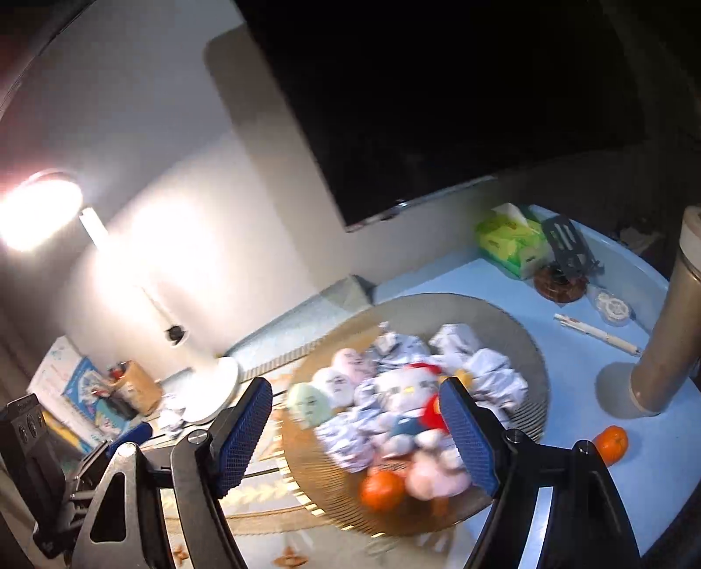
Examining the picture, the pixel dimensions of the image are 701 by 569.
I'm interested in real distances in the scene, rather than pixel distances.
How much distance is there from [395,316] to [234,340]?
0.366 metres

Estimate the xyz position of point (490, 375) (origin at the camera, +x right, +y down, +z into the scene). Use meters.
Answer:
(0.121, 0.057, 0.211)

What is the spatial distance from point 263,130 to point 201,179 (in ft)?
0.423

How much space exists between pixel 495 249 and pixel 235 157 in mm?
457

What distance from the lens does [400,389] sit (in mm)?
220

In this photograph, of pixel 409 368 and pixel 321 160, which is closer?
pixel 409 368

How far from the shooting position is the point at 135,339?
480 millimetres

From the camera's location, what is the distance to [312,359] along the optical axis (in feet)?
1.052

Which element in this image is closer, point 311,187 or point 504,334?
point 504,334

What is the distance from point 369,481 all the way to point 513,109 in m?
0.496

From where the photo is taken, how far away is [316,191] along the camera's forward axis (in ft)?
1.327

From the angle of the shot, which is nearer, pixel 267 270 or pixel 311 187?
pixel 311 187

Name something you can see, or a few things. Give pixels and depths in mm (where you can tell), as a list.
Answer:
- green tissue pack (511,241): 373 mm
- tall cylinder (670,333)
- round woven tray (517,337): 240 mm
- Hello Kitty plush (405,392): 216 mm
- orange (381,490): 186 mm

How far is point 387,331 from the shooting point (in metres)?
0.342

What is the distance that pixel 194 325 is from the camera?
1.619ft

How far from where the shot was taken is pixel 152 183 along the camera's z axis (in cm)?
33.0

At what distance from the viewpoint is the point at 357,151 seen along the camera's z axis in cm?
28.8

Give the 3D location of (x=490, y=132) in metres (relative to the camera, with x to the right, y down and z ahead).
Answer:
(0.193, -0.249, 0.282)
